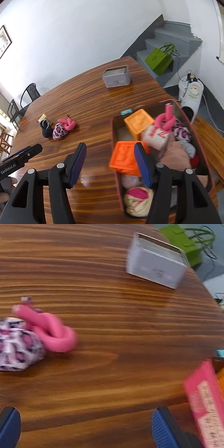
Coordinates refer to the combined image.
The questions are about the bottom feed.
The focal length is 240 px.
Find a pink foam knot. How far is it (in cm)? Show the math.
Pixel: (49, 329)
Edges: (15, 305), (72, 350)
Apparent size = sqrt((72 - 15)^2 + (350 - 305)^2) = 73 px
Real size: about 8.7 cm
Distance = focal length * real size / apparent size = 240 * 8.7 / 73 = 28.6 cm
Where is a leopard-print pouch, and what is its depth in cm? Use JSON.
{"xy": [14, 347], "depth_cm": 24.1}
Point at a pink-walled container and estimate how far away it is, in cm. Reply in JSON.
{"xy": [209, 413], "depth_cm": 25.5}
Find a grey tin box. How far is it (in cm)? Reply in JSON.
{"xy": [156, 265], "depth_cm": 41.7}
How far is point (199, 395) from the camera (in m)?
0.274
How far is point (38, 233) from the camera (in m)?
0.462
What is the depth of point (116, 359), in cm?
31.1
